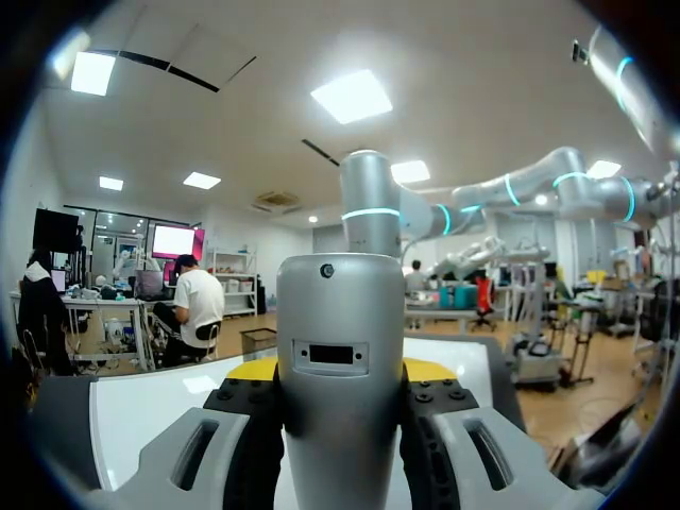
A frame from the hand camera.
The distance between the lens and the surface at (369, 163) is 1.1 feet.
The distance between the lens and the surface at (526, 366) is 4.4 feet.
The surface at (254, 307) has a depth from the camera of 16.5 feet.
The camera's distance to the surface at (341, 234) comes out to 20.5 feet.
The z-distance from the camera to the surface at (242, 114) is 5.9 feet.
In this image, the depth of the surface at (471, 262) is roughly 4.9 feet.
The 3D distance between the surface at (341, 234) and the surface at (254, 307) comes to 10.0 feet.
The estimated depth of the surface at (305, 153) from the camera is 9.1 feet.
